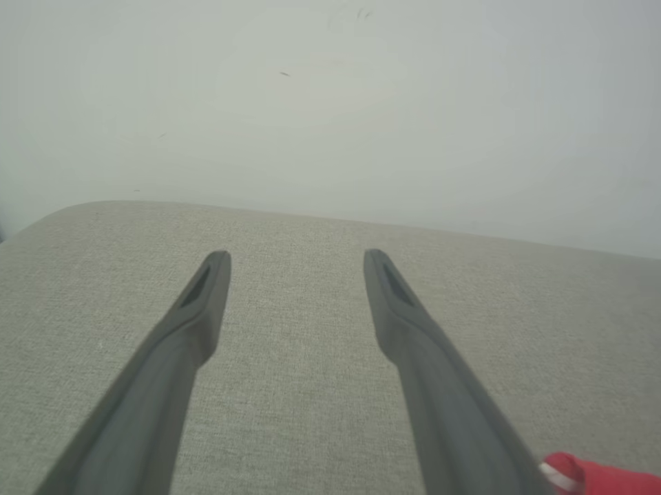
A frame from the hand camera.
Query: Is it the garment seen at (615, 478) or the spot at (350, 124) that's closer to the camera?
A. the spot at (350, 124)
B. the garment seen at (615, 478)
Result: B
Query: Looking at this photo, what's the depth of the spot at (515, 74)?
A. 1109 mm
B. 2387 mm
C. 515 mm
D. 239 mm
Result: C
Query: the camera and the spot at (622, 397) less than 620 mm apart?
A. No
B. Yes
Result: B
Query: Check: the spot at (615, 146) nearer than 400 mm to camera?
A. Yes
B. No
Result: B
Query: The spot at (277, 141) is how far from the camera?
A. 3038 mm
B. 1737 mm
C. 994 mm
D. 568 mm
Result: D
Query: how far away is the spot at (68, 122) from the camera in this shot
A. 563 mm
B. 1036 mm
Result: A
